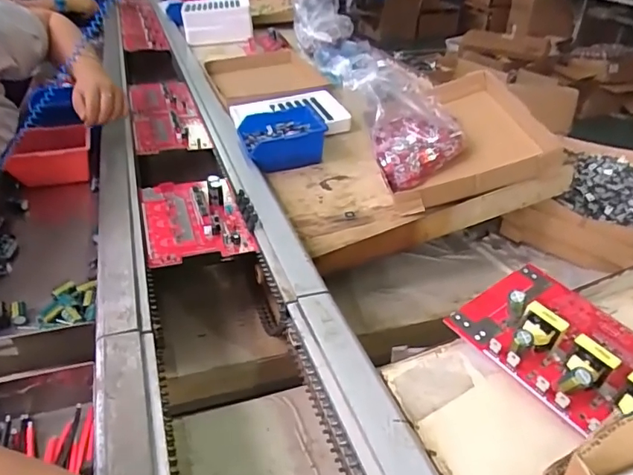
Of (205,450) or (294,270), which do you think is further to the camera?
(294,270)

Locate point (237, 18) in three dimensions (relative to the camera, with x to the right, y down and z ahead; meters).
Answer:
(-0.243, -0.679, 1.567)

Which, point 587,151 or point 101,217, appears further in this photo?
point 587,151

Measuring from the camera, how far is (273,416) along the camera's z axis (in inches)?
20.64

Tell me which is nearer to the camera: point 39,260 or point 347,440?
point 347,440

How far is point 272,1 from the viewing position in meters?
1.719

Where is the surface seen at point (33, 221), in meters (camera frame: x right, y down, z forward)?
(-0.434, -0.025, 0.776)

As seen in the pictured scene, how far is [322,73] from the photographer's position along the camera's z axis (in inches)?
46.49

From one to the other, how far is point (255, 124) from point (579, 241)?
54.2cm

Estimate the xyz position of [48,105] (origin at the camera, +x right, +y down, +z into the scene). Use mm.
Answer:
(-546, -269, 1031)

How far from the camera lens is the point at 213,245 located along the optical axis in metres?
0.628

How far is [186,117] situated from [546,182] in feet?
2.250

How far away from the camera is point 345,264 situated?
2.158ft

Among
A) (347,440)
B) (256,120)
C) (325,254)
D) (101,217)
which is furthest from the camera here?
(256,120)

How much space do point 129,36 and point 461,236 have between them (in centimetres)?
131.4

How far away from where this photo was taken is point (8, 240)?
0.672m

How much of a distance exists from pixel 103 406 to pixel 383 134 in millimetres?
571

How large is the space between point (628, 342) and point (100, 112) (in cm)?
78.9

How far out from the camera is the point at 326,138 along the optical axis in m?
0.909

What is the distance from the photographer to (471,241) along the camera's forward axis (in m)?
0.833

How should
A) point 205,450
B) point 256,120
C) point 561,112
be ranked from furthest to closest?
point 561,112 → point 256,120 → point 205,450

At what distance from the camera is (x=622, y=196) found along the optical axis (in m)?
0.775

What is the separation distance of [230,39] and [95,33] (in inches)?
26.70
